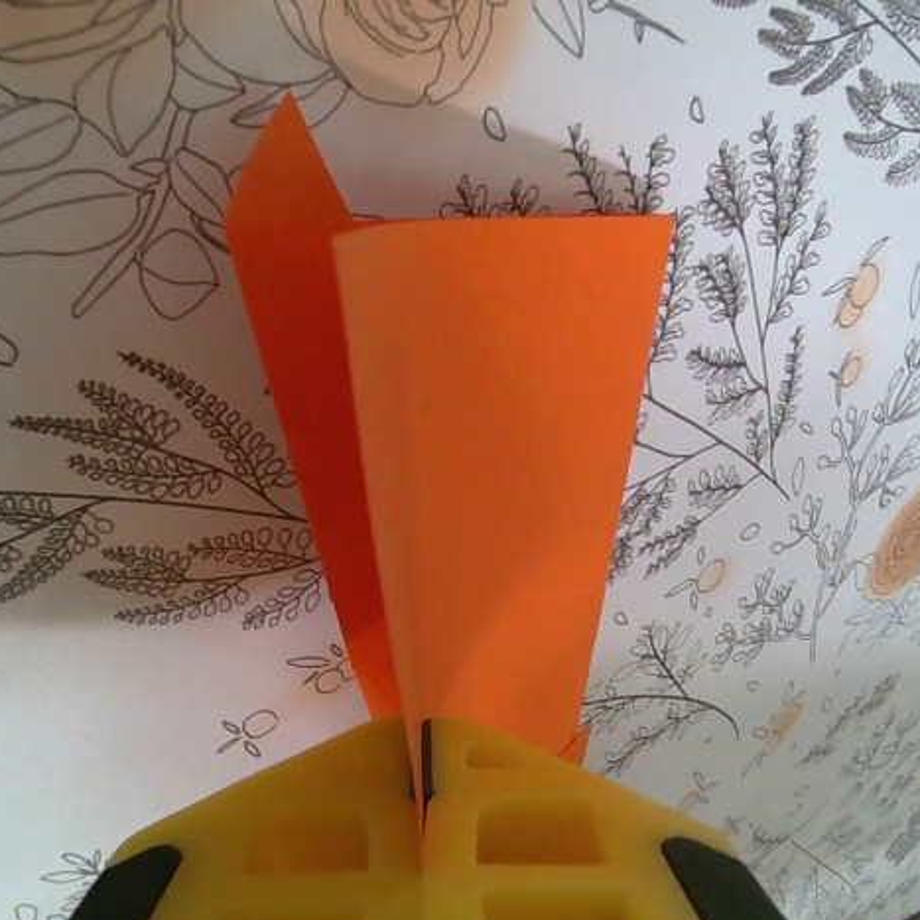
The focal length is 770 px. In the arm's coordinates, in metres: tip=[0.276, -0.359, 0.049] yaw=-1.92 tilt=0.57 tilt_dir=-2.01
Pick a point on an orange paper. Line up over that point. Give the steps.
Orange paper: pixel (454, 363)
Spot straight below the gripper: (305, 615)
Error right in the image ≈ 0.019 m
Error up in the image ≈ 0.040 m
Image right, in the arm's axes = (cos(yaw), sin(yaw)) = (cos(-1.92), sin(-1.92)) = (-0.342, -0.940)
Image up, in the arm's axes = (-sin(yaw), cos(yaw)) = (0.940, -0.342)
Move = error right * image right + error up * image up = 0.019 * (-0.342, -0.940) + 0.040 * (0.940, -0.342) = (0.031, -0.032) m
Goal = tip + move = (0.276, -0.359) + (0.031, -0.032) = (0.307, -0.391) m
Distance to move = sqrt(0.031^2 + (-0.032)^2) = 0.045 m
Lined up already (within 0.02 m)? 0.045 >= 0.02, so no
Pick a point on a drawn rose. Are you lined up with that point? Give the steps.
Drawn rose: pixel (915, 536)
Spot straight below the gripper: (305, 615)
Error right in the image ≈ 0.194 m
Error up in the image ≈ -0.055 m (as if seen from straight overhead; perspective puts the point's pixel above the landing spot)
Image right, in the arm's axes = (cos(yaw), sin(yaw)) = (cos(-1.92), sin(-1.92)) = (-0.342, -0.940)
Image up, in the arm's axes = (-sin(yaw), cos(yaw)) = (0.940, -0.342)
Move = error right * image right + error up * image up = 0.194 * (-0.342, -0.940) + (-0.055) * (0.940, -0.342) = (-0.118, -0.164) m
Goal = tip + move = (0.276, -0.359) + (-0.118, -0.164) = (0.158, -0.523) m
Distance to move = sqrt((-0.118)^2 + (-0.164)^2) = 0.202 m
Lined up (within 0.02 m)? 0.202 >= 0.02, so no
